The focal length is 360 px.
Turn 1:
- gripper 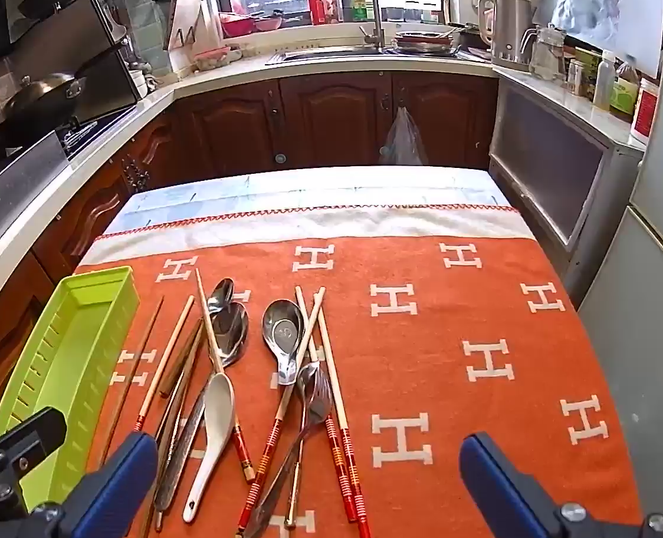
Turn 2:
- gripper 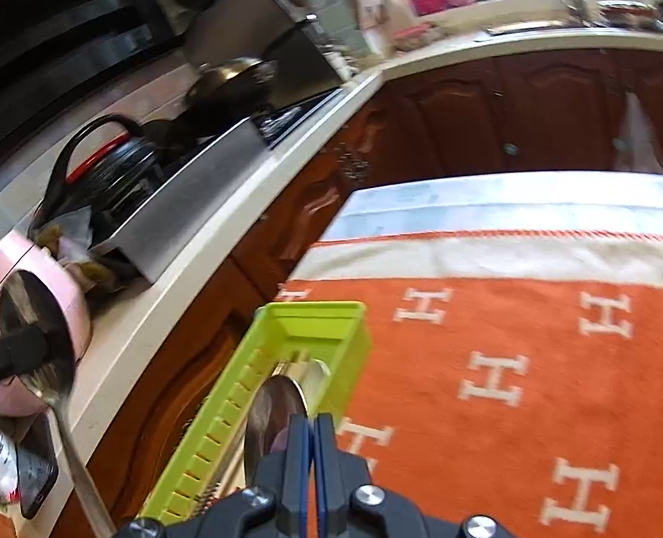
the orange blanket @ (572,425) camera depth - 7.5 inches
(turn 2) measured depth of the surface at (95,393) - 12.5 inches
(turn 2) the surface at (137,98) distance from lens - 36.2 inches
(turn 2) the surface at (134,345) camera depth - 14.5 inches
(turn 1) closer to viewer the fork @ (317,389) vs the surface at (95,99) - The fork @ (317,389)
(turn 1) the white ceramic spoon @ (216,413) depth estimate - 10.6 inches
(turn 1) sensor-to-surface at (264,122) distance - 45.3 inches
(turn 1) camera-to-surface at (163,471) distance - 9.2 inches
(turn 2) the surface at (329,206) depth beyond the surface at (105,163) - 8.4 inches
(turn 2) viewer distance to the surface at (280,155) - 25.2 inches
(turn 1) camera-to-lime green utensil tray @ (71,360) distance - 12.9 inches
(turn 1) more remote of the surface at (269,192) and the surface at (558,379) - The surface at (269,192)
